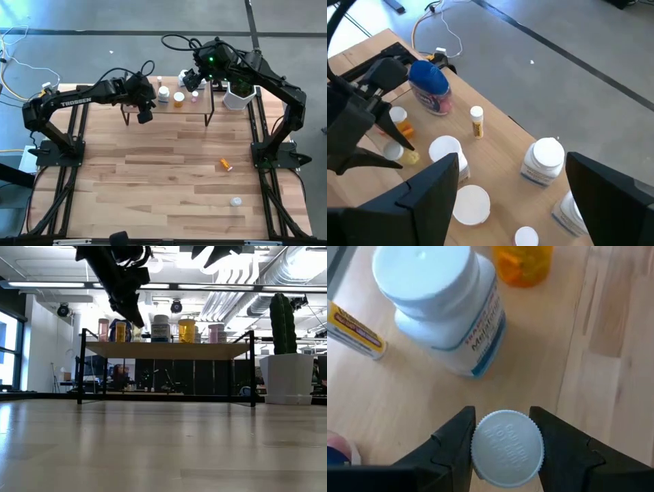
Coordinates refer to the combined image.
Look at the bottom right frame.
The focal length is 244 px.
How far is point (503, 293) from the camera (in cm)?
17.3
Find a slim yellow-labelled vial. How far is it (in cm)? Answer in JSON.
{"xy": [332, 314], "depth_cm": 13.4}
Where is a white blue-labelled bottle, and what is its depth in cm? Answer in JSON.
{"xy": [443, 306], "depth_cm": 9.4}
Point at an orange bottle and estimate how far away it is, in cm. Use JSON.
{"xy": [522, 256], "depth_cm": 14.7}
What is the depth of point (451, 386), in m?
0.159
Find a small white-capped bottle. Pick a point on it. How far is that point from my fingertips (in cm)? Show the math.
Where the fingertips would meet: at (507, 418), depth ≈ 11.0 cm
Small white-capped bottle: at (506, 448), depth ≈ 8.4 cm
Ahead = object depth - fingertip depth = 8.4 - 11.0 = -2.6 cm
Right of the fingertips ≈ -0.3 cm
Down from the fingertips ≈ 0.6 cm
Straight-line distance = sqrt(ahead^2 + right^2 + down^2) = sqrt((-2.6)^2 + (-0.3)^2 + 0.6^2) = 2.7 cm
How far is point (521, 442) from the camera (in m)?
0.084
